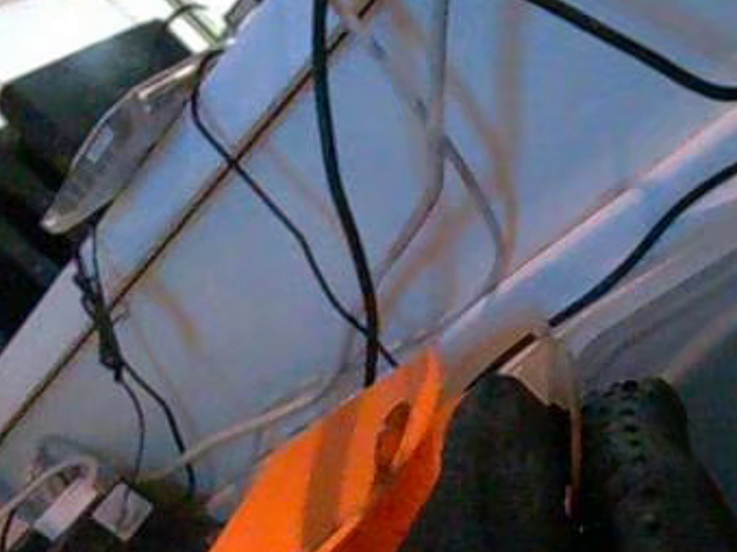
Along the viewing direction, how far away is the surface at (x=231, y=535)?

487 mm

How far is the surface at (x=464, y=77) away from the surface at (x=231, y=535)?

279 mm

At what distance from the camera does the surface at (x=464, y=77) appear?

445 mm

